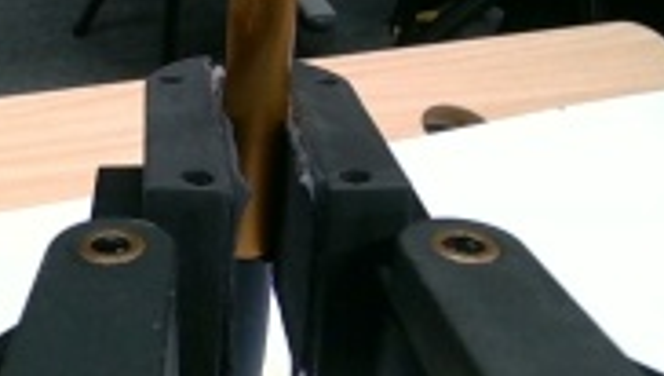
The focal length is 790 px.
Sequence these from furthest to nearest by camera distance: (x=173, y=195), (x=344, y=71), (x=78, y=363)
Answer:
1. (x=344, y=71)
2. (x=173, y=195)
3. (x=78, y=363)

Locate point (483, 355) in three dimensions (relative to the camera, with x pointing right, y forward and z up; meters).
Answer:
(0.011, 0.064, -0.013)

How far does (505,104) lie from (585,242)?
137 mm

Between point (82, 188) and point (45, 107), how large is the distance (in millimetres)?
64

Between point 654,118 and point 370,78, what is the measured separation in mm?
181

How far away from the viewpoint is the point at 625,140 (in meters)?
0.521

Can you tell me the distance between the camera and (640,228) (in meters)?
0.467

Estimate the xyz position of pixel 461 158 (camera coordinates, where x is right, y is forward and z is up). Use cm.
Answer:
(7.0, 46.8, 1.7)

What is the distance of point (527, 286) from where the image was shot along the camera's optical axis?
7.3 cm

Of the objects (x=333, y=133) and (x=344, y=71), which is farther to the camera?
(x=344, y=71)

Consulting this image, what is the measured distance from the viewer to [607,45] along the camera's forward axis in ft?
2.102

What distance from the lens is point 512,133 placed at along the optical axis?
0.496 m

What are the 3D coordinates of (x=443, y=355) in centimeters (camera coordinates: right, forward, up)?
(0.9, 6.9, -1.4)

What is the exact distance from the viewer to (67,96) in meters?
0.443

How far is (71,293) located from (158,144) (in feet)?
0.089

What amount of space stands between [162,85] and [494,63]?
0.505m

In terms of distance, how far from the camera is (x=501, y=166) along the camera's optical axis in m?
0.472

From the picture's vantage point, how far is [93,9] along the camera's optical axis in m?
1.388

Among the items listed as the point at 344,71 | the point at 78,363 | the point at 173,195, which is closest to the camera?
the point at 78,363

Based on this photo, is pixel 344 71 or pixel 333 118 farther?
pixel 344 71

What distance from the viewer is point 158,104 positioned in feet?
0.321

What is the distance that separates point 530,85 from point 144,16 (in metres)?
1.209
